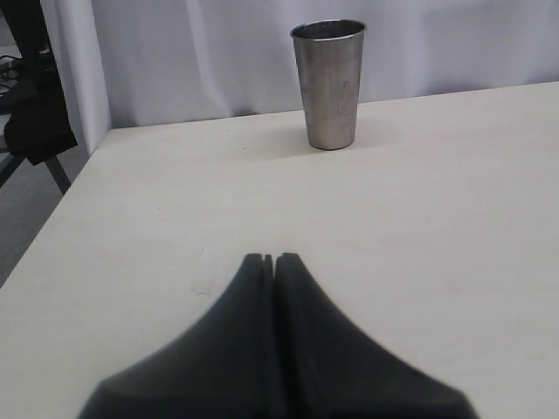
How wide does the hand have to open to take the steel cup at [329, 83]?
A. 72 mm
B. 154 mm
A

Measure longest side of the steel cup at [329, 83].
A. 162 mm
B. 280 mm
A

